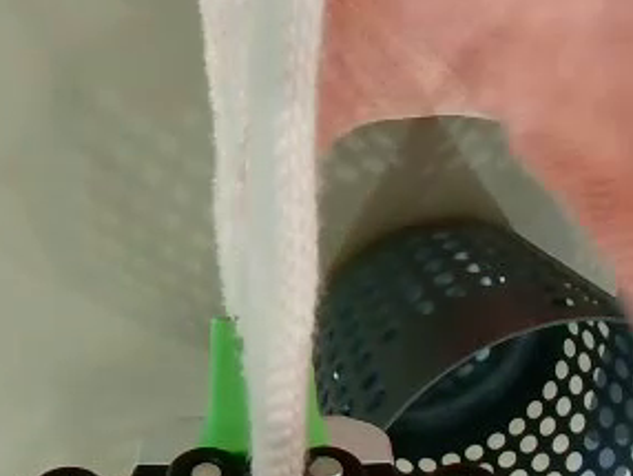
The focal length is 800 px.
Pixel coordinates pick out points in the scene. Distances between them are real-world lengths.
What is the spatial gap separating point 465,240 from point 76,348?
284mm

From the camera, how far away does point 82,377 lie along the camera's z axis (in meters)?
0.571

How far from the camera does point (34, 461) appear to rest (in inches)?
23.48

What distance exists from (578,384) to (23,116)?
1.455ft

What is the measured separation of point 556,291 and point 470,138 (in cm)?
16.5

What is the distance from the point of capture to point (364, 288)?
0.518 m

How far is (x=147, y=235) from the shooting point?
20.95 inches

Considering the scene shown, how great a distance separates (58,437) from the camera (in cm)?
59.0

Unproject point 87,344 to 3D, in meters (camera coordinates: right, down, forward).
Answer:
(-0.163, 0.078, 0.559)

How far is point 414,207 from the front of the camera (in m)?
0.563

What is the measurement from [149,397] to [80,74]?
0.250 meters

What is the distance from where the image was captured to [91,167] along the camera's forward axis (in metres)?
0.504

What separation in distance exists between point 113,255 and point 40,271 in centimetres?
5.3

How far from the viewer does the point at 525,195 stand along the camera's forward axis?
0.578 meters

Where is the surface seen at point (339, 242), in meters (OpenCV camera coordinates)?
(0.017, 0.003, 0.562)

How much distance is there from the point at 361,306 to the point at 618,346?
191 mm

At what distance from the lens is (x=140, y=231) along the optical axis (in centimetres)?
53.0

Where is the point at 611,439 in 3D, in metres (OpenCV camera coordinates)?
(0.214, 0.147, 0.542)
